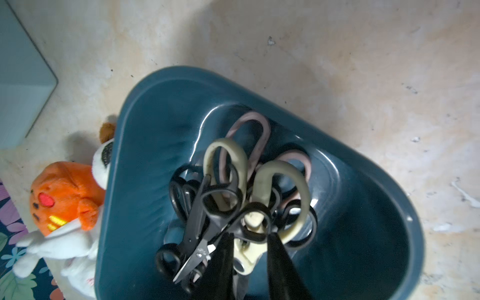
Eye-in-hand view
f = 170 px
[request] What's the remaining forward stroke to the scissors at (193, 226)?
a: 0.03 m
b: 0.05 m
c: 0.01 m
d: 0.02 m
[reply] a: 0.03 m
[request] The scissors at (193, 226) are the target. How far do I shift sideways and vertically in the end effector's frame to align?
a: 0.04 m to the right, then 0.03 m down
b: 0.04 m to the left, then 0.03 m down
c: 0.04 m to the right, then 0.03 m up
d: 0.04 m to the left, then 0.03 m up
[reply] b: 0.04 m to the left, then 0.03 m down
